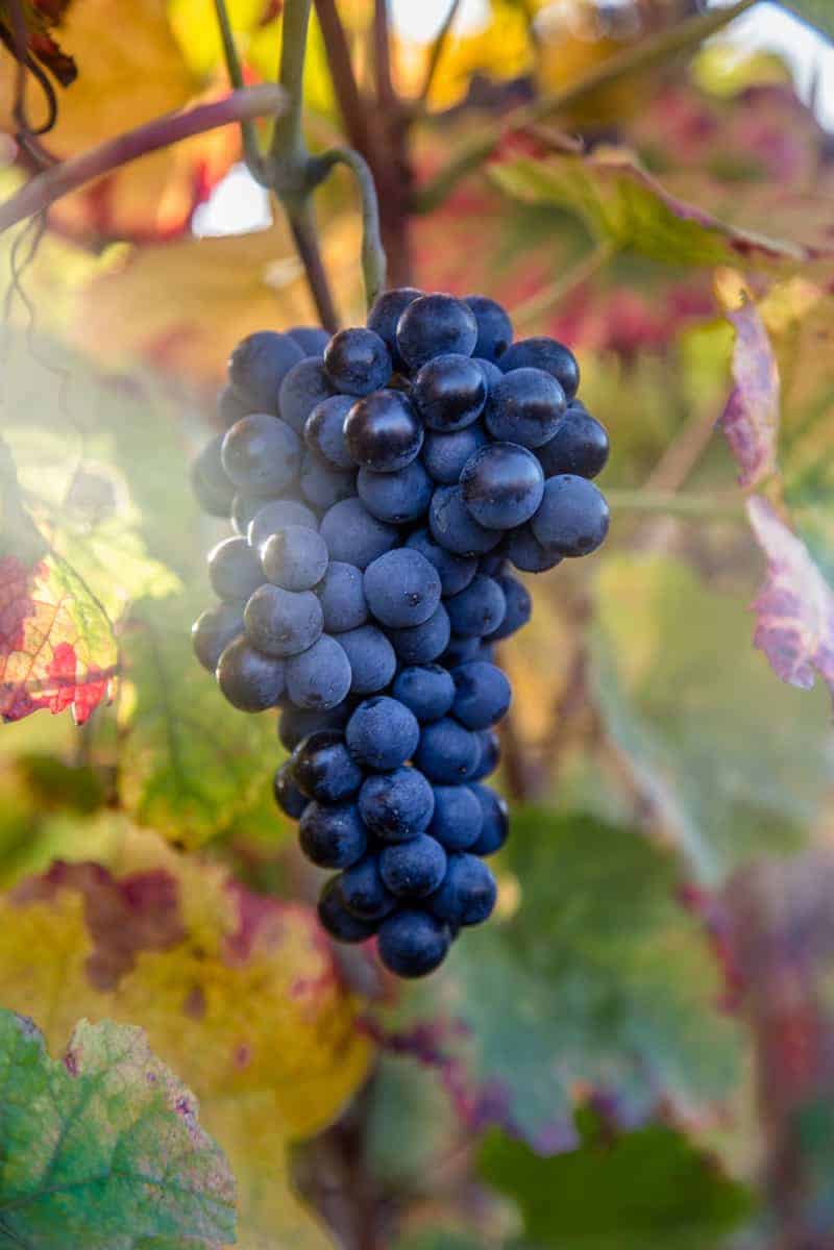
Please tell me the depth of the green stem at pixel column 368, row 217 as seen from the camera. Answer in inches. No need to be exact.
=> 12
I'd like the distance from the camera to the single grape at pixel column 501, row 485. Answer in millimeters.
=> 273
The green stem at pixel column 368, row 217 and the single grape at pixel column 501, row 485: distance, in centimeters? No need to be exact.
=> 6
